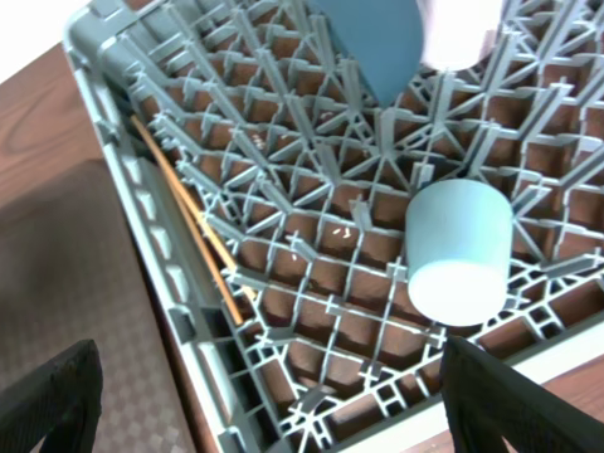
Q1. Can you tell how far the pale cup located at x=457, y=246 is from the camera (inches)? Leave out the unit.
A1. 10.3

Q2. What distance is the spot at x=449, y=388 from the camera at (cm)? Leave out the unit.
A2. 10.1

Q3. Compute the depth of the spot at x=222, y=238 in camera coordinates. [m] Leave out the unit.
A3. 0.393

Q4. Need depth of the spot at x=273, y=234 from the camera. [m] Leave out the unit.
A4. 0.394

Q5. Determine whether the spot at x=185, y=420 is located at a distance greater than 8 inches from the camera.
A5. Yes

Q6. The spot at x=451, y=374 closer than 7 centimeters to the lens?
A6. No

